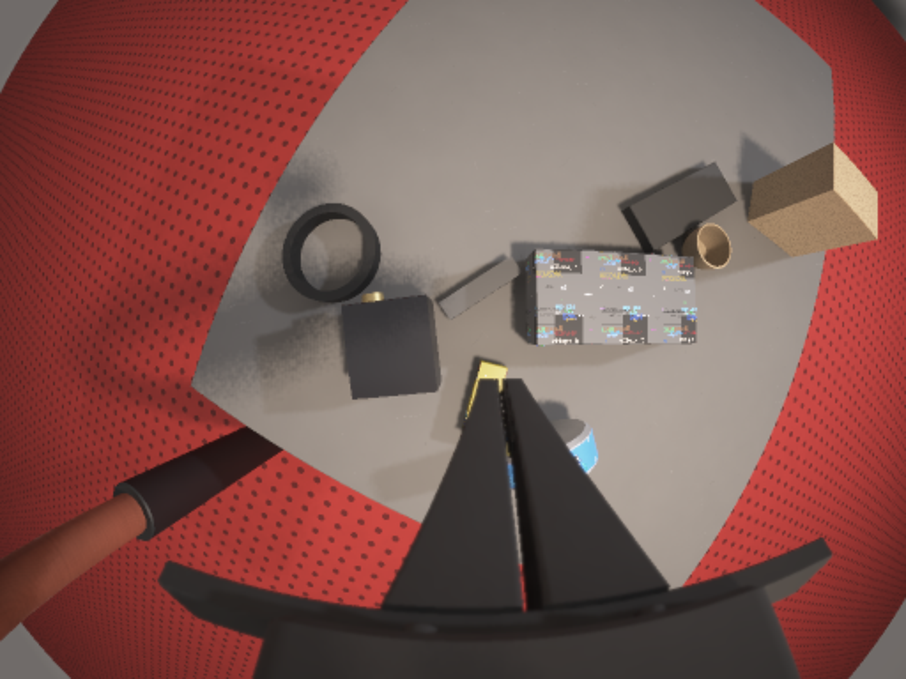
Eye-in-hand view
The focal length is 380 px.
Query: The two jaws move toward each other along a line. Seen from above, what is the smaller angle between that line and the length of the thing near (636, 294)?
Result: 1°
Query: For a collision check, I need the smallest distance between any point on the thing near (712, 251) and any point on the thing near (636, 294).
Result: 0.015 metres
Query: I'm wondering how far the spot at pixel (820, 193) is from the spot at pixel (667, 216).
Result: 0.170 metres
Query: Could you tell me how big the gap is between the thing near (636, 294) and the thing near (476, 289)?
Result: 0.006 metres
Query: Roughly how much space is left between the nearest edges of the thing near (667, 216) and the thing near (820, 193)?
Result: 0.035 metres
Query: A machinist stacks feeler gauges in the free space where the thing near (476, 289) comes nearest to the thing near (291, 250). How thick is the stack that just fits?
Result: 0.069 metres
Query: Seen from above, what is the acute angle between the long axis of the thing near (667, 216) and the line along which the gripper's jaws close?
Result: 30°
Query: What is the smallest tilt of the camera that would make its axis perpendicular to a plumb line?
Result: 88°
